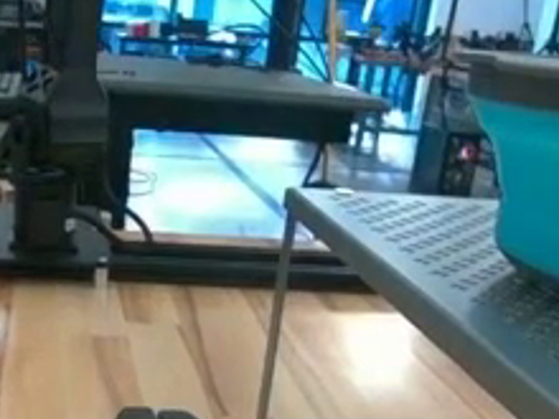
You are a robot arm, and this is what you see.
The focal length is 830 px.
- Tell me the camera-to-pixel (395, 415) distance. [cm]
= 56.9
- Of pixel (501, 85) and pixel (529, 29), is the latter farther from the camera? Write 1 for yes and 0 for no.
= 1
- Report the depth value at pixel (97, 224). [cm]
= 77.9
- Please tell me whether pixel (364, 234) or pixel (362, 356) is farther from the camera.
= pixel (362, 356)
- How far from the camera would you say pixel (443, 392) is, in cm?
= 62.0
